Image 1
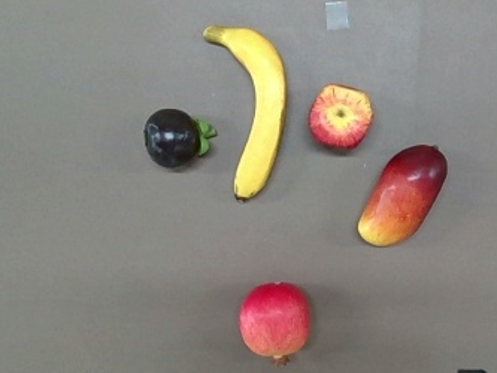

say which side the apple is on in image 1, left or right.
Right

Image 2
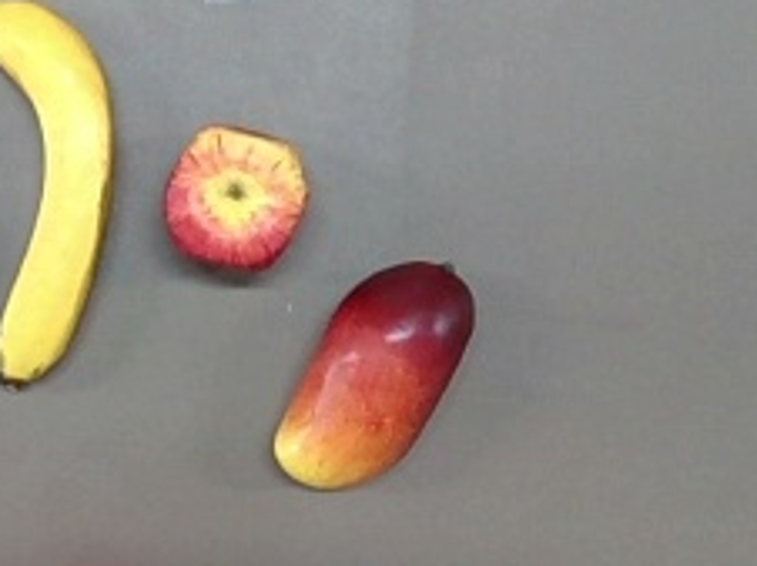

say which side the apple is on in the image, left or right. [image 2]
Left

